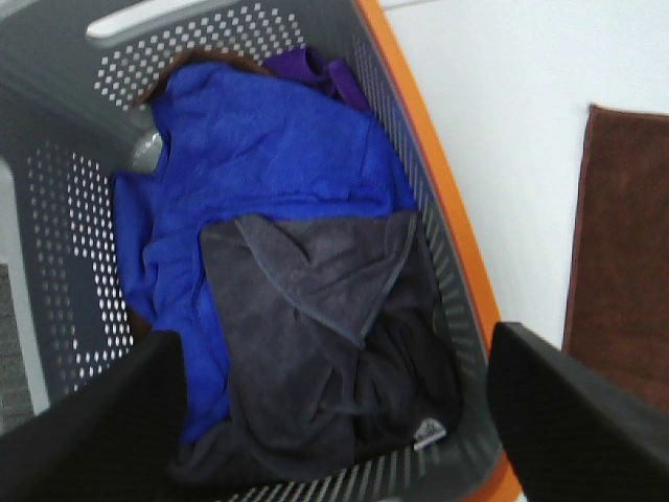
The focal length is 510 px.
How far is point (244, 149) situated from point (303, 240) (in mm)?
96

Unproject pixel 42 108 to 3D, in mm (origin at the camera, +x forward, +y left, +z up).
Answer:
(392, 218, 90)

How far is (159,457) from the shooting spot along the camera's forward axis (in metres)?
0.104

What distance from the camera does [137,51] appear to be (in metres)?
0.403

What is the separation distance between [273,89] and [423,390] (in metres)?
0.266

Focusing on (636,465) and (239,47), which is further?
(239,47)

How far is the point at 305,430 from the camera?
363 mm

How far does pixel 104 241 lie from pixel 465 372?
29.9 centimetres

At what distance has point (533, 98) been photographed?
1.517 ft

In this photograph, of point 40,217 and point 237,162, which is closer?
point 40,217

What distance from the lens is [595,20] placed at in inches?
18.41

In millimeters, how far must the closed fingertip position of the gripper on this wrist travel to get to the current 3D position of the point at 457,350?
261

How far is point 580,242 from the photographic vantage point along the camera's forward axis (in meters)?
0.432

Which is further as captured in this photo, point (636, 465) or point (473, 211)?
point (473, 211)

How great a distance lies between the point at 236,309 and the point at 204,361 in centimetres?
4.6

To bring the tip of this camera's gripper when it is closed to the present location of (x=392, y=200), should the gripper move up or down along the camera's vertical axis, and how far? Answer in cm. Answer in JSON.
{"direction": "up", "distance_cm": 5.3}

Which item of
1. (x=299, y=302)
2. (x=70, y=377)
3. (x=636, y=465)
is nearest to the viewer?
(x=636, y=465)

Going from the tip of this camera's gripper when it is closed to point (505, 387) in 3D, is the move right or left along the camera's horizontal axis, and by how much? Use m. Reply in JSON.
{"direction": "right", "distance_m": 0.037}

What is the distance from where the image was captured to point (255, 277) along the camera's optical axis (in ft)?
1.318

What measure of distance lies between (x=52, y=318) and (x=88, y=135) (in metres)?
0.176

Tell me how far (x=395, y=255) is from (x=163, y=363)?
30.2 cm

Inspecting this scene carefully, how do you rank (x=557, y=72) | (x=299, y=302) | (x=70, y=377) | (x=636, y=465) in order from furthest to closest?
1. (x=557, y=72)
2. (x=299, y=302)
3. (x=70, y=377)
4. (x=636, y=465)

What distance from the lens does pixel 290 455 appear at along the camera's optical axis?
0.363 metres

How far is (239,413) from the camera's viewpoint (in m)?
0.378

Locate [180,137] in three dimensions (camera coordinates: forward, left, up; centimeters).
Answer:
(45.9, 13.5, 8.0)

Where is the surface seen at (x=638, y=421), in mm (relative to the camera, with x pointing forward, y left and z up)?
(78, -46, -29)

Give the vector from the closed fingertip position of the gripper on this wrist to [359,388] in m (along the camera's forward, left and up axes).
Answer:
(0.242, -0.019, -0.081)
